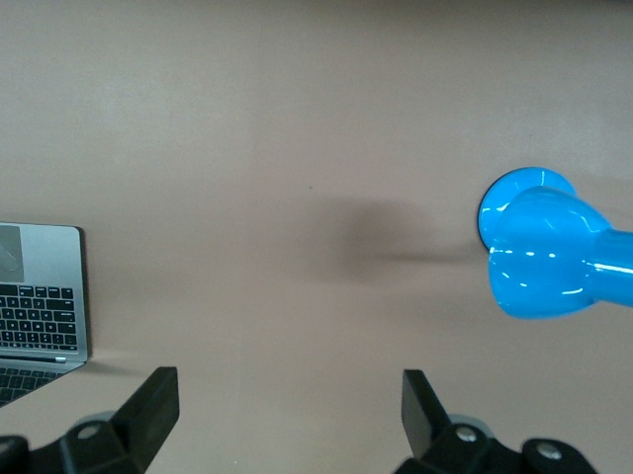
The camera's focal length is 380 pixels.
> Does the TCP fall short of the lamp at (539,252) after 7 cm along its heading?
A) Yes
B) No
A
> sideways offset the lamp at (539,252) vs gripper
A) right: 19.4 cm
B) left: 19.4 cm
A
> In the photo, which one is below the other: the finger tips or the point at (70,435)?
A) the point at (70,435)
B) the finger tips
A
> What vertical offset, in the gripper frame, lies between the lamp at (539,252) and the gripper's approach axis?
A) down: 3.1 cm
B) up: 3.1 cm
B
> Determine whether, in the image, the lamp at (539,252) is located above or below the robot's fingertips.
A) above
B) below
A
